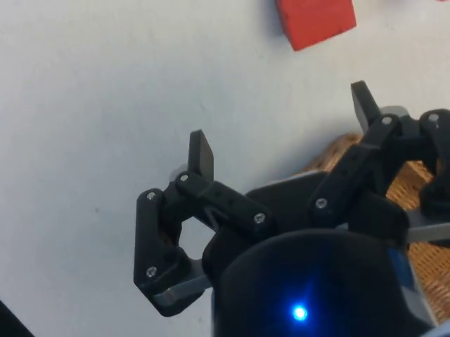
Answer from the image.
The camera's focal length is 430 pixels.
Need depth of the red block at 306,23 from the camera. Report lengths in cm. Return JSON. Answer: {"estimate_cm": 32}
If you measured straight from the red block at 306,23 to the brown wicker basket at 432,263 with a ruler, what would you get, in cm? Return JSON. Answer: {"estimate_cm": 36}
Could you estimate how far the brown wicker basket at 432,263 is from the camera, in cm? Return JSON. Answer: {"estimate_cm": 53}
